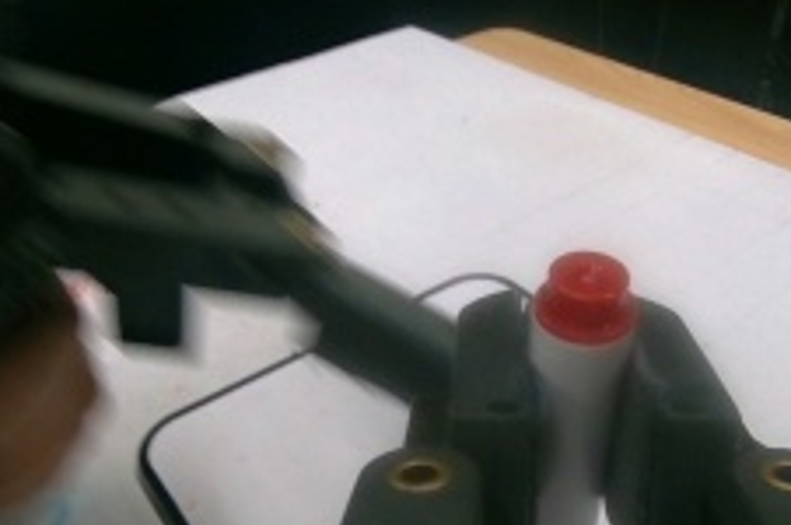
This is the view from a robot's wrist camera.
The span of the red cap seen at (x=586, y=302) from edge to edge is one centimetre.
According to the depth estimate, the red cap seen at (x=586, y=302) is eight centimetres from the camera.
